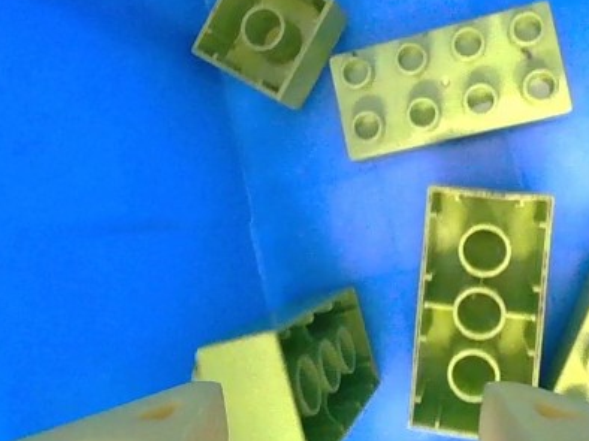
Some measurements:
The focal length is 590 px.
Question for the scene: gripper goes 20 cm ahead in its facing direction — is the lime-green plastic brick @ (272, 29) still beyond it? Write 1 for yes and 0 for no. 0
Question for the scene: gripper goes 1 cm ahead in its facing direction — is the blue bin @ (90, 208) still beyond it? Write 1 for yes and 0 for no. 1
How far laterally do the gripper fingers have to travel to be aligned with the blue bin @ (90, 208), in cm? 5.1 to the left
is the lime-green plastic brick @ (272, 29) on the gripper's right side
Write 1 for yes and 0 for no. 0
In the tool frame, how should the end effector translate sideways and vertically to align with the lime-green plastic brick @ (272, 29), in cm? 2.3 to the left / 3.9 up
